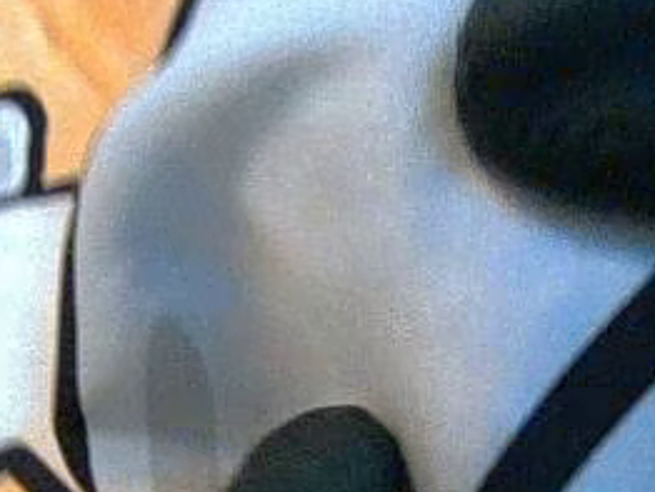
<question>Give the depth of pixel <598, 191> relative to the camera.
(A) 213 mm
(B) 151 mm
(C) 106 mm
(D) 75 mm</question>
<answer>D</answer>
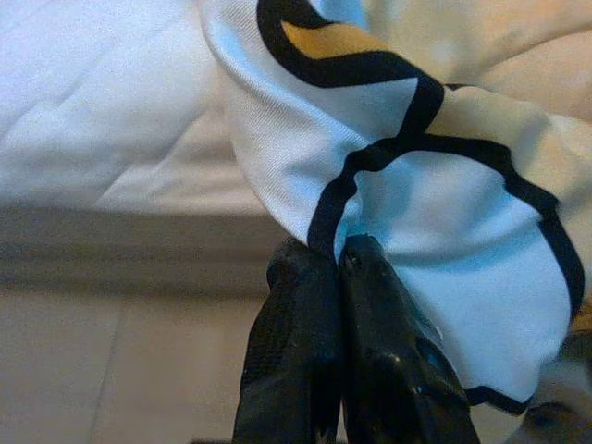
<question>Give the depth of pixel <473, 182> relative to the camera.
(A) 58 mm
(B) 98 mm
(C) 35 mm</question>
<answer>B</answer>
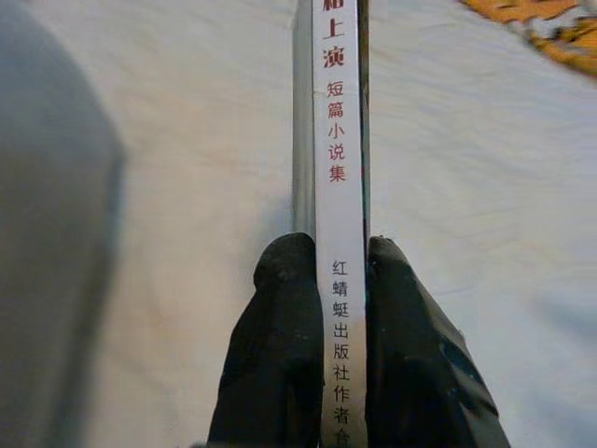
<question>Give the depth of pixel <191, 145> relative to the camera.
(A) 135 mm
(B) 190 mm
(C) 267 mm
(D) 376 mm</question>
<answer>D</answer>
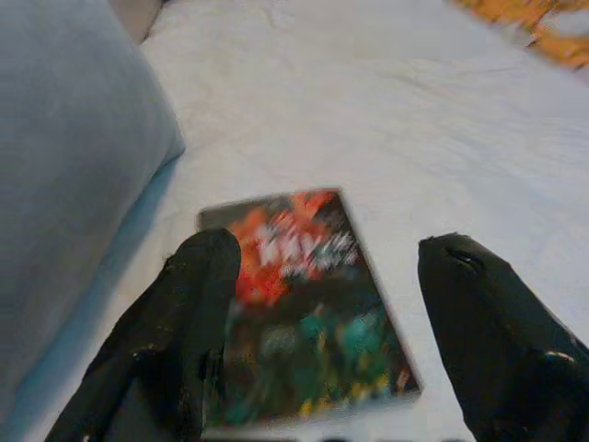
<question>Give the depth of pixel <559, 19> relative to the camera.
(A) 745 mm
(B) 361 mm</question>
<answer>A</answer>
